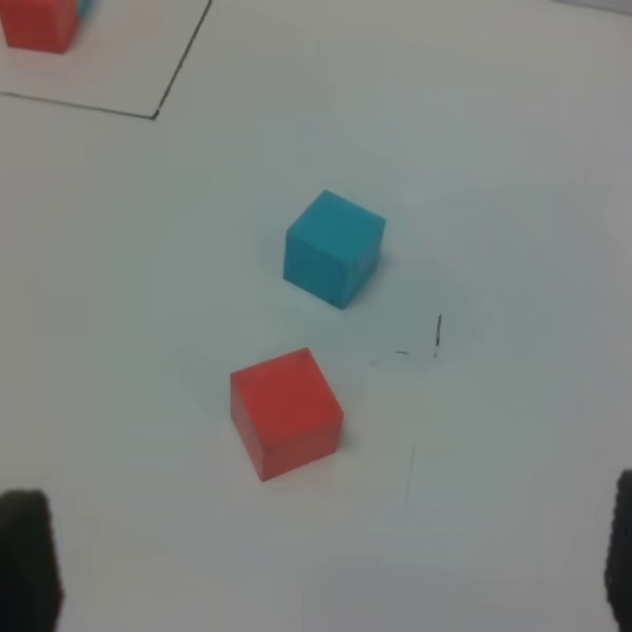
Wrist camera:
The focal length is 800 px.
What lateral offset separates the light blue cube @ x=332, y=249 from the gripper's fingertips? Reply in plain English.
Approximately 2.4 centimetres to the right.

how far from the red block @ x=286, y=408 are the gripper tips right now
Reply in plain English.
I'd put it at 23.6 centimetres.

